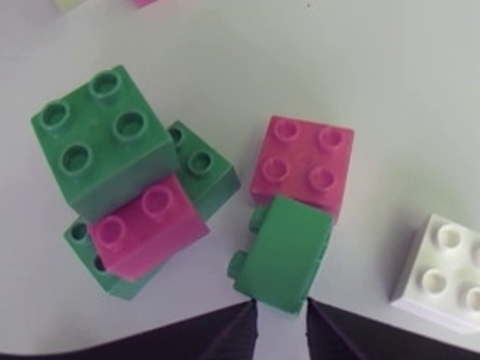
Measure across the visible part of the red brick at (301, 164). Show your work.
Real size ≈ 3.1 cm
Edges: (259, 156), (346, 173)
Size in the image = √((346 - 259)² + (173 - 156)²) = 89 px
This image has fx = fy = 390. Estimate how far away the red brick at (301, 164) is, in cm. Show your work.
Distance from the camera = focal length × real size / size in the image = 390 × 3.1 / 89 = 13.6 cm
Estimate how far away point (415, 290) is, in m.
0.116
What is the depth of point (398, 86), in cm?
16.7
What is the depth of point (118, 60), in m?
0.181
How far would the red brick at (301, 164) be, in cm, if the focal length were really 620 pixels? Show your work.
Distance from the camera = focal length × real size / size in the image = 620 × 3.1 / 89 = 21.6 cm
